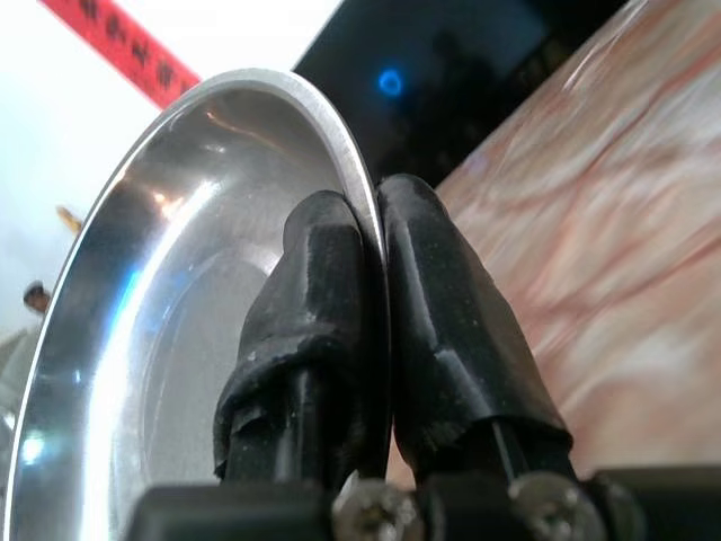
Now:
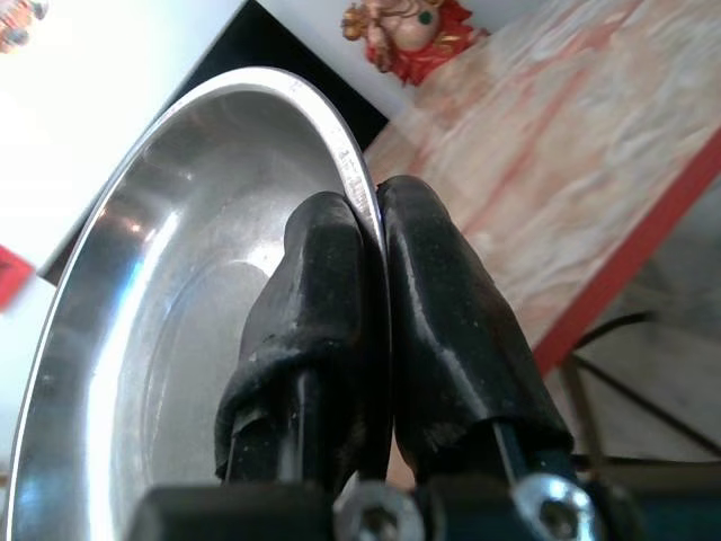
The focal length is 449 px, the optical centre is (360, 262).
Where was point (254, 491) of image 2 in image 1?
on the gripper
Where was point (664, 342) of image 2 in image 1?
out of view
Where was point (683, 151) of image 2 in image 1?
out of view
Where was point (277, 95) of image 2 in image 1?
moved
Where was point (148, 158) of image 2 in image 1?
moved
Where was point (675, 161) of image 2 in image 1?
out of view
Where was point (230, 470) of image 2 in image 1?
on the gripper
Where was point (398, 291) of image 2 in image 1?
on the gripper
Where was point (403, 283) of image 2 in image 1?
on the gripper
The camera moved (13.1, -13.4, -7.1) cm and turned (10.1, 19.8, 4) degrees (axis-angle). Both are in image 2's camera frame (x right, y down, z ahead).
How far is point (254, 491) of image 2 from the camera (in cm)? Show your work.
Same point in image 1: it moves with the camera, so can't triangulate
Depth by eye ≈ 6.0 cm
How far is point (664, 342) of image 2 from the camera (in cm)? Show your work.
Same point in image 1: out of view, so can't triangulate
Depth by eye ≈ 99.8 cm
